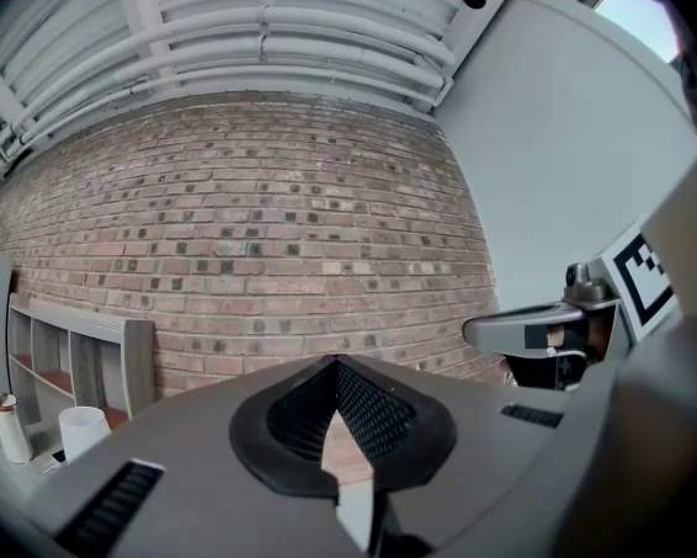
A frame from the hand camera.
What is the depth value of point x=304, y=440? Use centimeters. 7.2 centimeters
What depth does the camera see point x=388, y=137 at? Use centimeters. 81.8 centimeters
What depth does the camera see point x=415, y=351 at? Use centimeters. 60.8 centimeters
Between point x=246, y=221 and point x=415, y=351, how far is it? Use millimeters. 714 millimeters
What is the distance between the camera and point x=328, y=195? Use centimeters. 63.4 centimeters
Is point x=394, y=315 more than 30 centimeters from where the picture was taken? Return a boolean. true
